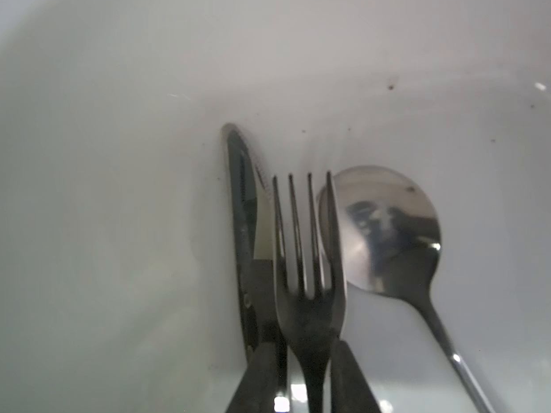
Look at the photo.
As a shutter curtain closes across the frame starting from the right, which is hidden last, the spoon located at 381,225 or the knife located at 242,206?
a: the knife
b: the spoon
a
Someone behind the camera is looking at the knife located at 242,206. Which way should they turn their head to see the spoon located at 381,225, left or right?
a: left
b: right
b
